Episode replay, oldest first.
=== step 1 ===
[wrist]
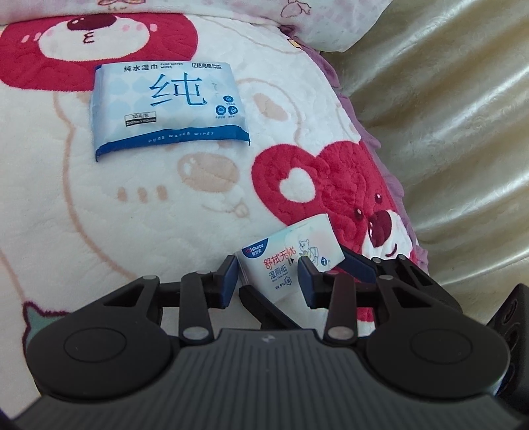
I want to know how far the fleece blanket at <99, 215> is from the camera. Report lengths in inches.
It's about 4.9 inches away.

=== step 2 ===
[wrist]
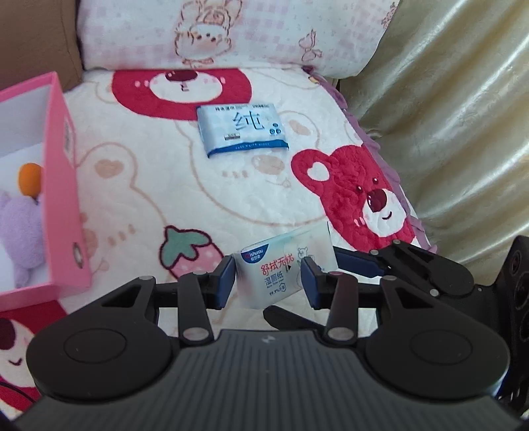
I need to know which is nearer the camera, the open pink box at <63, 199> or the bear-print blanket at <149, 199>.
The open pink box is closest.

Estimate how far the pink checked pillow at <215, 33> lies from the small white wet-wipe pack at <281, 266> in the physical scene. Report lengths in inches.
Best guess: 13.8 inches.

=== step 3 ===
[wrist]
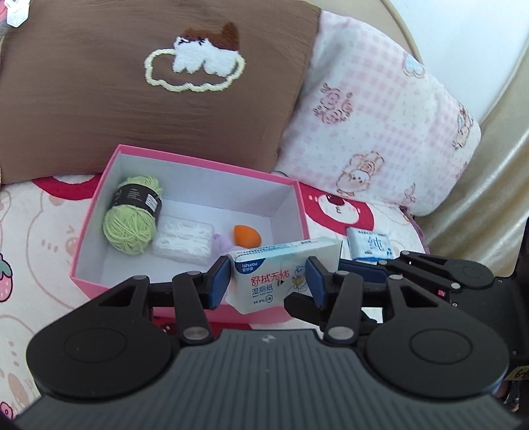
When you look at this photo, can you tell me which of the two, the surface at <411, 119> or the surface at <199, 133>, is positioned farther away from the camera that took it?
The surface at <411, 119> is deeper.

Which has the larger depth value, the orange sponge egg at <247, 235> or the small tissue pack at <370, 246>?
The more distant is the small tissue pack.

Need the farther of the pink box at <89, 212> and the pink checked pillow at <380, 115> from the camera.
The pink checked pillow is more distant.

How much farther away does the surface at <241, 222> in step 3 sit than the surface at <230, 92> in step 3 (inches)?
It's 3.2 inches farther away.

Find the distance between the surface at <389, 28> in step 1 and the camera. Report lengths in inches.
It's about 16.4 inches away.

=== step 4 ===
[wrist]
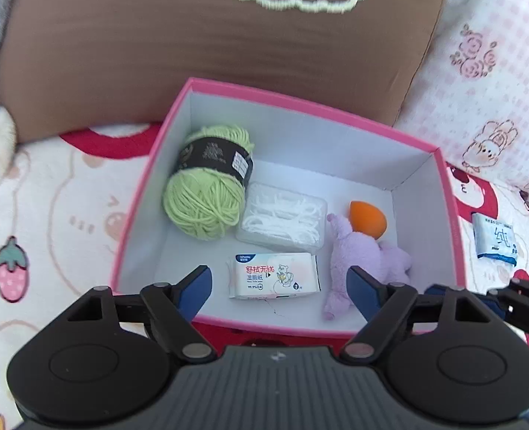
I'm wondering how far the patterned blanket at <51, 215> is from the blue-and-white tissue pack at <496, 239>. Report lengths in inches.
They're about 25.6 inches apart.

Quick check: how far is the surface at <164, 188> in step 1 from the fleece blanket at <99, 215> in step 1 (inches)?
Just about 1.9 inches.

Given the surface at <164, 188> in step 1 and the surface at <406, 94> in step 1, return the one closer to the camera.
The surface at <164, 188> in step 1.

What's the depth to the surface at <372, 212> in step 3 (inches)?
I'd say 23.5 inches.

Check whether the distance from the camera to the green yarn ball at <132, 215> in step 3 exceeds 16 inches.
Nope.

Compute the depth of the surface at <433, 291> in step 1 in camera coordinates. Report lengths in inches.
The depth is 5.8 inches.

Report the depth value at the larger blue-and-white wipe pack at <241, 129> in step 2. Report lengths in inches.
Roughly 12.4 inches.

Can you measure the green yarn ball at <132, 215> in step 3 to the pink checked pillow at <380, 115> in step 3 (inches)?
About 19.1 inches, straight-line.

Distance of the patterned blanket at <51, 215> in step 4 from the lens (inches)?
10.1 inches, roughly.

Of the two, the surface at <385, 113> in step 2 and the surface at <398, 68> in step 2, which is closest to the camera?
The surface at <398, 68> in step 2, it seems.

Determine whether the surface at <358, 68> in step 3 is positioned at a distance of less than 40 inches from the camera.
Yep.

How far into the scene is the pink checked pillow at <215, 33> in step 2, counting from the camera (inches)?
12.2 inches or so.

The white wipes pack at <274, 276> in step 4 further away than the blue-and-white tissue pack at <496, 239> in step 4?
Nope.

